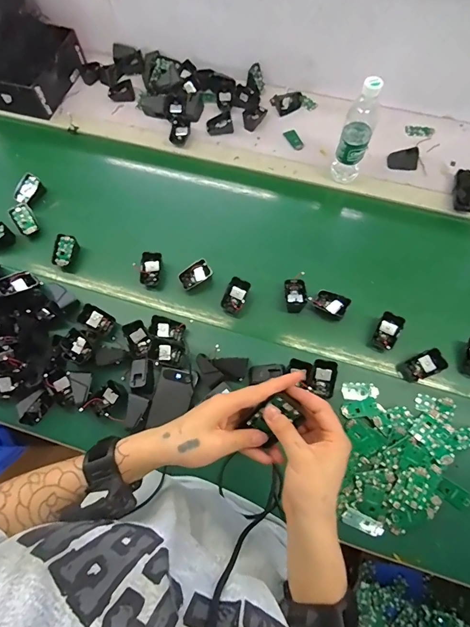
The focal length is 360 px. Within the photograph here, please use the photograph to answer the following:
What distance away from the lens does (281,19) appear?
0.89m

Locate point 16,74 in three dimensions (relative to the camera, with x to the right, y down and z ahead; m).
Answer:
(-0.545, -0.596, 0.896)

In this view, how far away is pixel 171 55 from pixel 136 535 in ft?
3.75

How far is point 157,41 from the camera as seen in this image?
0.98 meters

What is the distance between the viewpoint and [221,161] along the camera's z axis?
90.1 cm

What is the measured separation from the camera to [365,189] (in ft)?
2.77

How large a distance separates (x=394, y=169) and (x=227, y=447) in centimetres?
78.9

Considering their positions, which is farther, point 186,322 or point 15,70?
point 15,70

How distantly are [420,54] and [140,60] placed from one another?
0.73 metres

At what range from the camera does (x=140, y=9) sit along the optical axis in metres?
0.92

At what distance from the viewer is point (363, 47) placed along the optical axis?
35.84 inches

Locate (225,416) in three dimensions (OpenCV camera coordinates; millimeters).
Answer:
(-10, 104, 363)

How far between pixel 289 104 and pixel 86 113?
539 mm

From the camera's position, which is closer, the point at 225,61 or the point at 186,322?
the point at 186,322

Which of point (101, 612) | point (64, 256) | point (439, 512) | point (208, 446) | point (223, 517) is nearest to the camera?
point (101, 612)

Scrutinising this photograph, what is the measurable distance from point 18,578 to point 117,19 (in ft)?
3.91

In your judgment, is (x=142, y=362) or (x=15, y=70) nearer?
(x=142, y=362)

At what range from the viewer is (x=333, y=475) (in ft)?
1.11

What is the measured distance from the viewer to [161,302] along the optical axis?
0.77 metres

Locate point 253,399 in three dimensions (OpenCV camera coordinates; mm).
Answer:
(18, 87, 359)

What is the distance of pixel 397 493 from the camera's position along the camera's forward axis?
1.993ft

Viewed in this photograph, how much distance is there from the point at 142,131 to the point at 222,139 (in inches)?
8.30

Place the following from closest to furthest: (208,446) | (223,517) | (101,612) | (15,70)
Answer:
(101,612) → (208,446) → (223,517) → (15,70)
